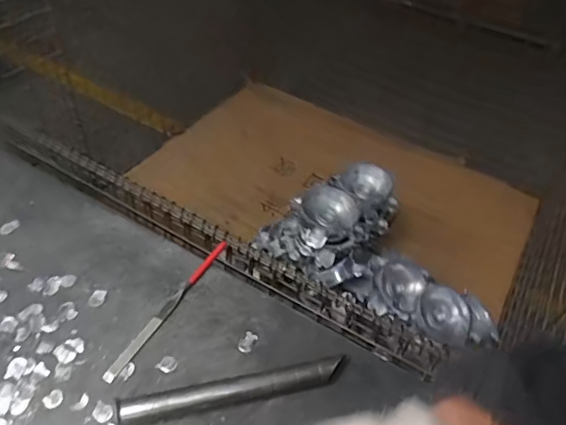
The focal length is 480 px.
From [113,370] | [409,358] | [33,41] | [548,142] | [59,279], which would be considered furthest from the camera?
[548,142]

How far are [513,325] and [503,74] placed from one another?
86.0 cm

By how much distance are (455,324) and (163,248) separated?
0.809 meters

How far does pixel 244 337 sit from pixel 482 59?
1.394 m

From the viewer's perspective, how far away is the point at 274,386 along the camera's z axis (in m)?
0.406

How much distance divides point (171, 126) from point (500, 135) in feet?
3.824

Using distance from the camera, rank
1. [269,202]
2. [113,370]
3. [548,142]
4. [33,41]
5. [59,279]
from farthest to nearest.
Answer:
[548,142] → [269,202] → [33,41] → [59,279] → [113,370]

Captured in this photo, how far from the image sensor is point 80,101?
51.75 inches

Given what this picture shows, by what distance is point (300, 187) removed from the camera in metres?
1.649

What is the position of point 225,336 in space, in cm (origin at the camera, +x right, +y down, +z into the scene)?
(-5.4, 11.5, 44.9)

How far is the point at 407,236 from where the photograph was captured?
144.1 cm

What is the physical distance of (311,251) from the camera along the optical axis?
3.395 ft

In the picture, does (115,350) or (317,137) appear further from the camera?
(317,137)

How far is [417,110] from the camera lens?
1.772 m

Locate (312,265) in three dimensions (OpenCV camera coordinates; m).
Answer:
(0.066, 0.118, 1.078)

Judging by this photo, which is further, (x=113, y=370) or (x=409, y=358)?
(x=409, y=358)

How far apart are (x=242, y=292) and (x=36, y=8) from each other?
36.29 inches

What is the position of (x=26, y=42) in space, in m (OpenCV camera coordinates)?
(-0.602, -0.399, 1.132)

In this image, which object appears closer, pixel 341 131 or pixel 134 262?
pixel 134 262

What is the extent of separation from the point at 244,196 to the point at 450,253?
0.668 m

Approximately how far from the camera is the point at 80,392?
0.405 metres

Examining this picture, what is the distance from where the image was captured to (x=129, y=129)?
1.681 m

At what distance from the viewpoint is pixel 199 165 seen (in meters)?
1.703
